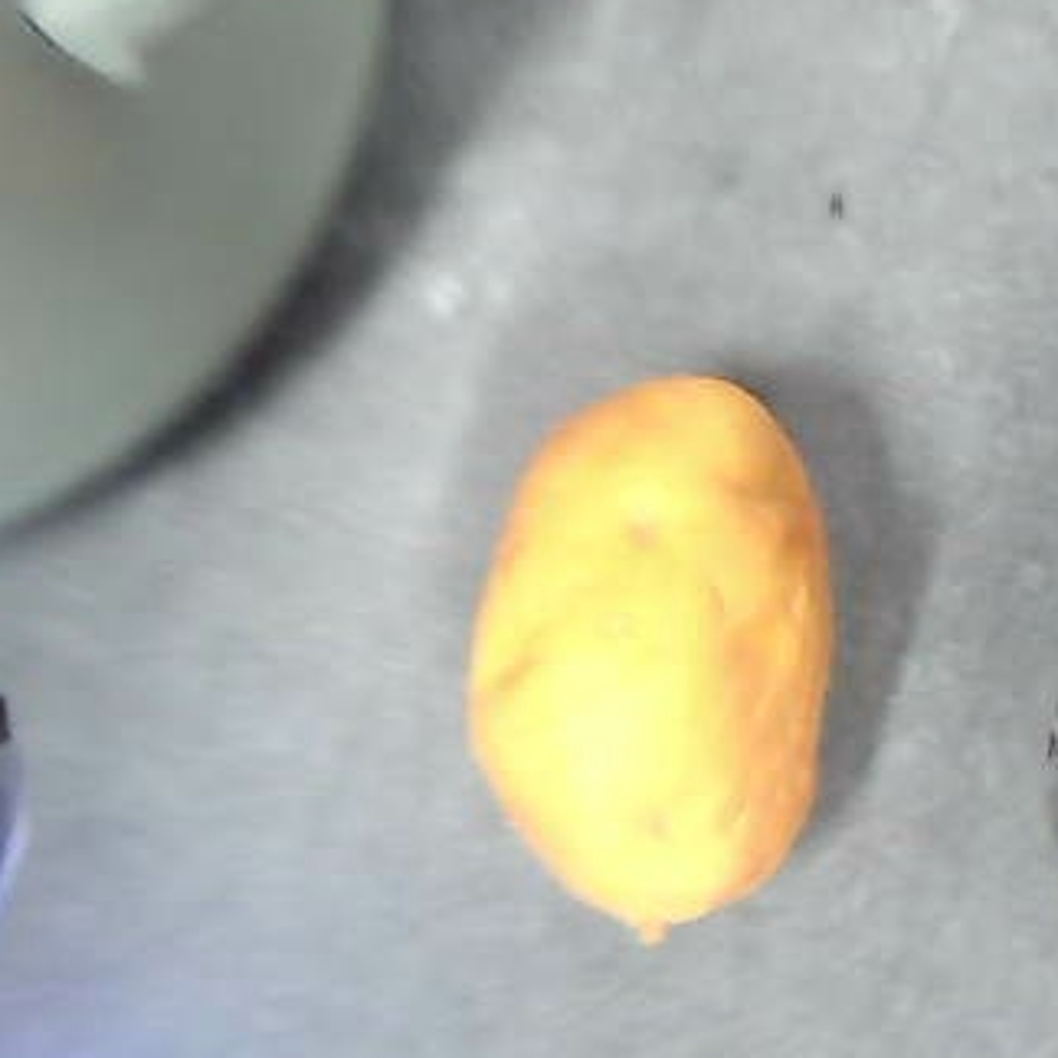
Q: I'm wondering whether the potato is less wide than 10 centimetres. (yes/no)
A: Yes
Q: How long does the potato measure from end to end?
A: Approximately 9.4 centimetres
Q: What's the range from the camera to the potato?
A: Approximately 23.5 centimetres
